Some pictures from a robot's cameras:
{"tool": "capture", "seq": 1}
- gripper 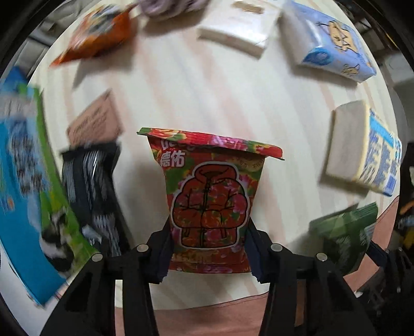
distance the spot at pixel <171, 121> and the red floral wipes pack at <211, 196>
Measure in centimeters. Around 6.3 centimetres.
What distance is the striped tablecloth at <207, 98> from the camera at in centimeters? Around 10.5 centimetres.
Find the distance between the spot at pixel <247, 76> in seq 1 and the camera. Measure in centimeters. Around 9.9 centimetres.
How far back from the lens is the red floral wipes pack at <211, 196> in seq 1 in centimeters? Around 8.6 centimetres.
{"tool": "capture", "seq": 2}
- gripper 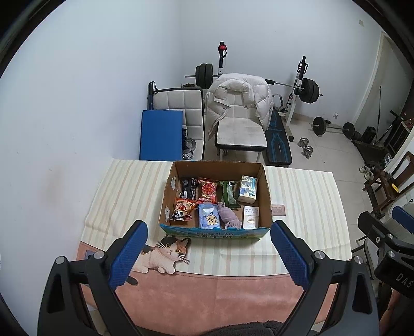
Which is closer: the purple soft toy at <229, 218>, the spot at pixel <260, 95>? The purple soft toy at <229, 218>.
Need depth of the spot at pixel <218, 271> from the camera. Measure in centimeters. Around 45.1 centimetres.
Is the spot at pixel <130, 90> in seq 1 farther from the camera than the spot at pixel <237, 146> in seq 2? No.
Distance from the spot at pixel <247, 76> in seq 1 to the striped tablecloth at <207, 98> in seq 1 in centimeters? Around 3.5 centimetres.
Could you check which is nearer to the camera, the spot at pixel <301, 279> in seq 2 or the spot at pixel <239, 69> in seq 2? The spot at pixel <301, 279> in seq 2.
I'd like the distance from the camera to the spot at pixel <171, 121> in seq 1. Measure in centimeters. Around 11.0 centimetres.
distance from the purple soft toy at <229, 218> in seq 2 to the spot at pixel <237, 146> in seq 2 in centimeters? Around 83.2 centimetres.
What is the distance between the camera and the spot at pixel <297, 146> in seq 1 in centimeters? Around 10.9 centimetres.
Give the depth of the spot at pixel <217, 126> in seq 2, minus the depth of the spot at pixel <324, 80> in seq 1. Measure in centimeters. 129.8 centimetres.
